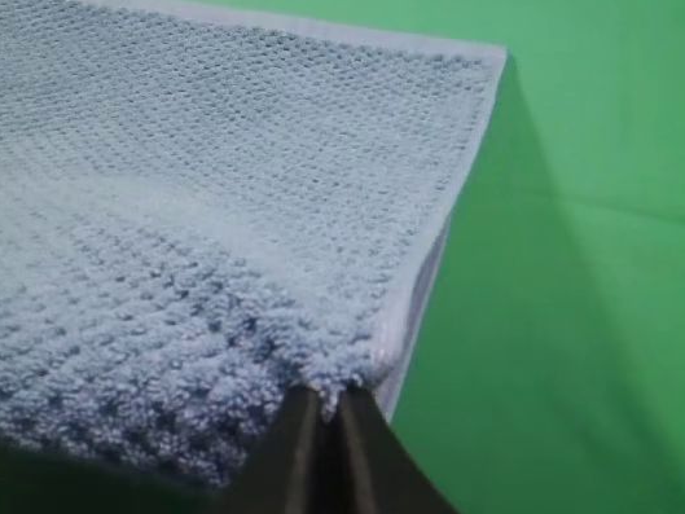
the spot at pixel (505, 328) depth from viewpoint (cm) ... 34.5
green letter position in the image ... not in the image
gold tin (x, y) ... gold tin not visible
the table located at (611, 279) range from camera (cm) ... 34.9
